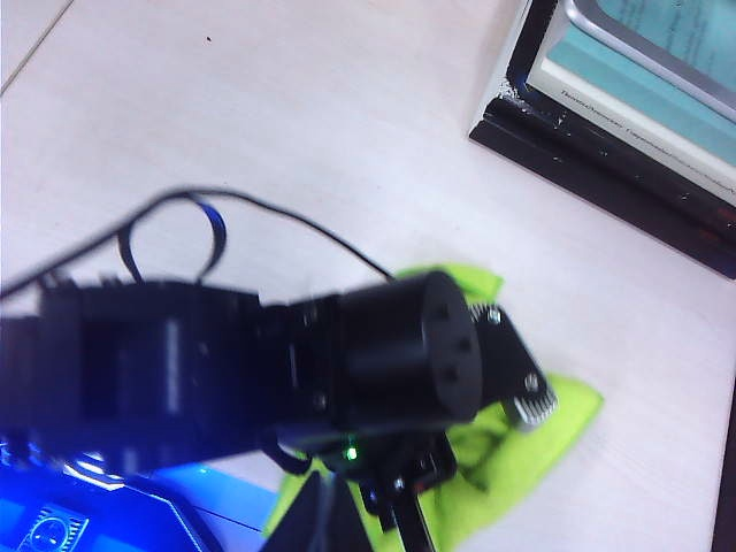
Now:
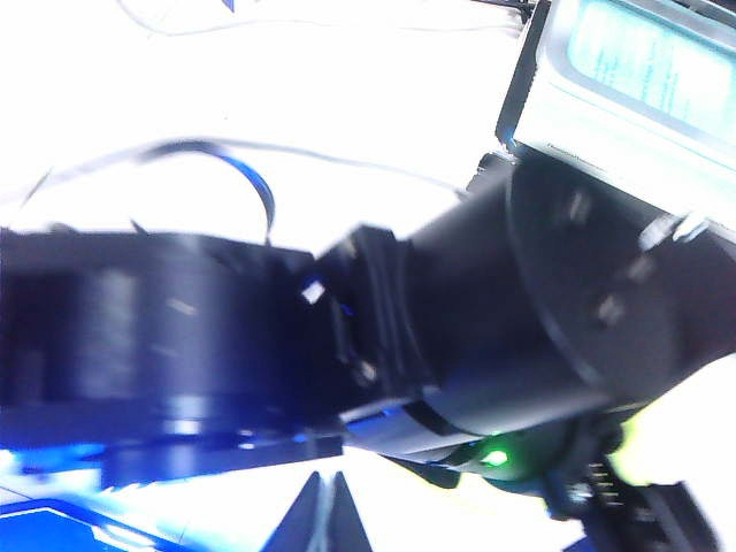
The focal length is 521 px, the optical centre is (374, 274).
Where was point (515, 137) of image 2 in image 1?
[528, 81]
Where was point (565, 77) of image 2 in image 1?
[587, 17]
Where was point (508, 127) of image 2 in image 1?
[521, 70]
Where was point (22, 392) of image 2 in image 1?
moved
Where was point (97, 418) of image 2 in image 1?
on the gripper
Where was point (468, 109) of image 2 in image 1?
[475, 46]
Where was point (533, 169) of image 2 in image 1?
moved
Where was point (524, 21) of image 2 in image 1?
out of view
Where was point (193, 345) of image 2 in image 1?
moved
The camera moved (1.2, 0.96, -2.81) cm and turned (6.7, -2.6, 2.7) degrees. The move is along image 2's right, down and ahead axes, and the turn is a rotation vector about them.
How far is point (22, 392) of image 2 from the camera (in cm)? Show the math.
Same point in image 1: it moved, so can't triangulate
Depth: about 10.6 cm
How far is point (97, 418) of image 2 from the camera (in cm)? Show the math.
Same point in image 1: it moves with the camera, so can't triangulate
Depth: about 10.6 cm
